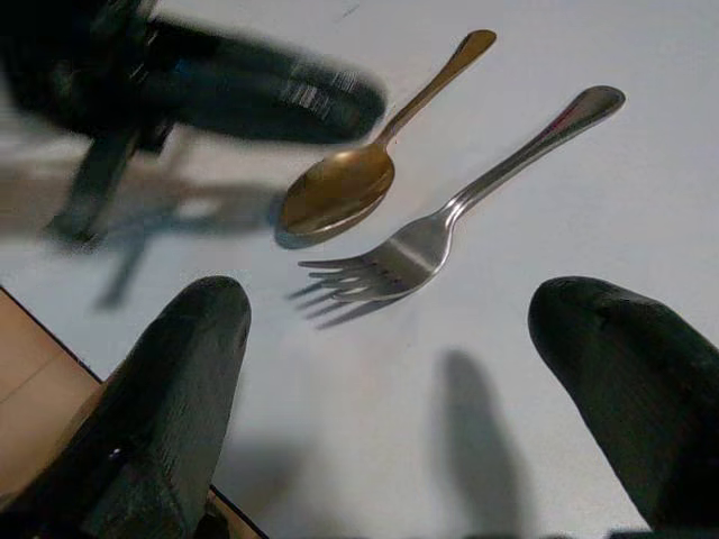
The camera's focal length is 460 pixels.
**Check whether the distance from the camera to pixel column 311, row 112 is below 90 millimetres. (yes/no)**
no

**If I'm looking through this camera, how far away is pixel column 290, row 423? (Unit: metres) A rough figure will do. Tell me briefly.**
From the lens, pixel column 290, row 423 is about 0.15 metres away.

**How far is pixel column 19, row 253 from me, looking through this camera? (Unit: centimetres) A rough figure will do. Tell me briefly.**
Pixel column 19, row 253 has a depth from the camera of 21 centimetres.

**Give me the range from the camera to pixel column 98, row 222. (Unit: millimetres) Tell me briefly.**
The camera is separated from pixel column 98, row 222 by 137 millimetres.

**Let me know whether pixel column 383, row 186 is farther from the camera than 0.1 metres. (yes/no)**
yes

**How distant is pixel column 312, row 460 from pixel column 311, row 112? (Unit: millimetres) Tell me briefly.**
Measured point to point, pixel column 311, row 112 and pixel column 312, row 460 are 104 millimetres apart.

